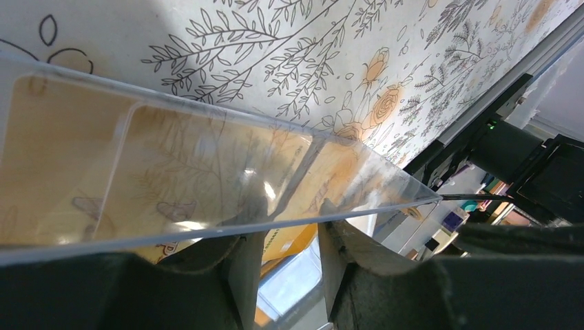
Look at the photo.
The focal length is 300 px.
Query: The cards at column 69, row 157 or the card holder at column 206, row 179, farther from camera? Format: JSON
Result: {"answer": "card holder"}
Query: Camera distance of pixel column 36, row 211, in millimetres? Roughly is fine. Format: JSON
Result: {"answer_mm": 81}
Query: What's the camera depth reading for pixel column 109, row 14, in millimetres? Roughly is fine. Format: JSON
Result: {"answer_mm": 74}
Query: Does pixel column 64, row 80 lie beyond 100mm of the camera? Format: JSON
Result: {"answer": false}
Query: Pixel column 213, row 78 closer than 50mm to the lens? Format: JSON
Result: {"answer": false}
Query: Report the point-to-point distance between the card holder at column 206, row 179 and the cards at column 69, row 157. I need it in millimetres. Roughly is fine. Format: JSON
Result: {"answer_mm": 49}
